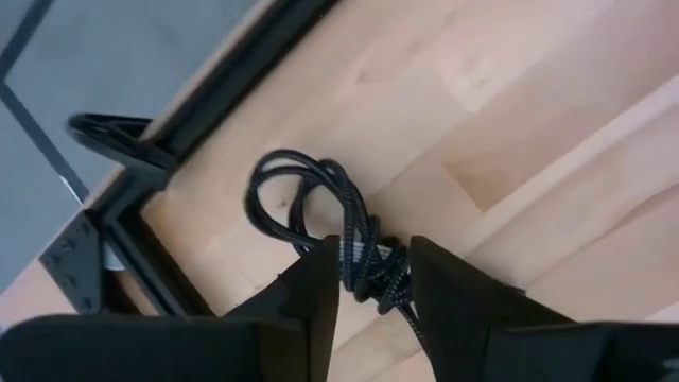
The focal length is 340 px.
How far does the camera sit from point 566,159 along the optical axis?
0.611ft

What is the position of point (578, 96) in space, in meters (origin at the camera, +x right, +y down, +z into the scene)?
(0.126, -0.052, 0.182)

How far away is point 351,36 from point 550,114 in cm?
12.3

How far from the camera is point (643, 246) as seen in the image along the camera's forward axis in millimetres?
181

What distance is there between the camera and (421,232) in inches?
8.36

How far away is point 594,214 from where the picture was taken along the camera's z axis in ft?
0.61

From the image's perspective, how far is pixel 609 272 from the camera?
18.6 cm

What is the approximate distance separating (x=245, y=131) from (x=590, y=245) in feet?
0.73

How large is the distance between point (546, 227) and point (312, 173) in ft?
0.46

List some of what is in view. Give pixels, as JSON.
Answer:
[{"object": "black USB-C cable", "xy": [349, 212]}]

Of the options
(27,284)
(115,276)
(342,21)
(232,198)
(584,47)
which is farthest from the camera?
(27,284)

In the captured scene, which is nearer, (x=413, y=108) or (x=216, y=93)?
(x=413, y=108)

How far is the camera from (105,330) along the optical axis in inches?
1.38

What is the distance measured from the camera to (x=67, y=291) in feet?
0.93

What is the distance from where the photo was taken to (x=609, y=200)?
183 millimetres

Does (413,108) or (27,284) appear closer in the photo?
(413,108)

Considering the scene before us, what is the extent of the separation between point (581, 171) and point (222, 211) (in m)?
0.23

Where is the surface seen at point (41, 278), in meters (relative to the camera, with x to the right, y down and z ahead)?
(-0.271, 0.077, 0.306)
